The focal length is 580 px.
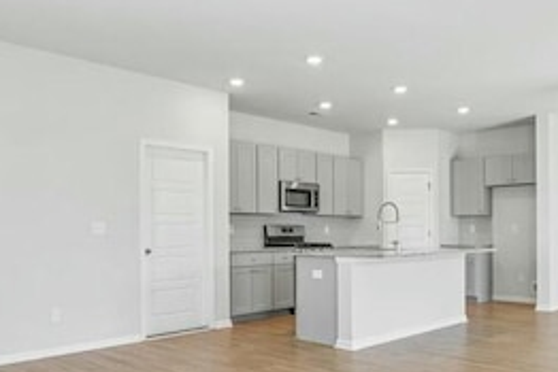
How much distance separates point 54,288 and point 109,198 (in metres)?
0.97

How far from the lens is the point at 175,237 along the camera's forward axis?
20.5 ft

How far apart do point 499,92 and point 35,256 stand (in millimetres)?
5092

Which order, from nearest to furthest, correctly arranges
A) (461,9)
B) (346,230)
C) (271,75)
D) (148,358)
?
(461,9), (148,358), (271,75), (346,230)

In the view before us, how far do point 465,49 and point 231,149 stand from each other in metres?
3.43

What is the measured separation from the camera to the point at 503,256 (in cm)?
872

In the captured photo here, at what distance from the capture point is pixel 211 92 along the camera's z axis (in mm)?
6622

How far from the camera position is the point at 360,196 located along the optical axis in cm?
918

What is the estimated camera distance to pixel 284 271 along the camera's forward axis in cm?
770

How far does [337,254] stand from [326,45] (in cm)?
201

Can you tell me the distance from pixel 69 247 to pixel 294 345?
2283mm

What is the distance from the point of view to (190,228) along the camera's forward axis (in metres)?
6.39

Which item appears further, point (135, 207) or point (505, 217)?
point (505, 217)

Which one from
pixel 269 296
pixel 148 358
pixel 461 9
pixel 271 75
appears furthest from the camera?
pixel 269 296

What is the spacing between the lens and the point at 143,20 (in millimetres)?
4443

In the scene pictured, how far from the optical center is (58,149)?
211 inches

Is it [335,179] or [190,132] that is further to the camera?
[335,179]

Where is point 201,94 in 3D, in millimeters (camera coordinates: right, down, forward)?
(-827, -983, 6529)

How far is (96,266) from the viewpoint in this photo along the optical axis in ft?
18.2

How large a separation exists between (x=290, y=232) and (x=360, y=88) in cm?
271

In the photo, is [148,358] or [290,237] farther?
[290,237]

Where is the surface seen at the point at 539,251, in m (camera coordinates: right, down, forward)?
(3.58, 0.92, 7.62)

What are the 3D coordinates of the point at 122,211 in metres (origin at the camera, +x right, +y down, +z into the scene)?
(-1.50, 0.27, 5.74)
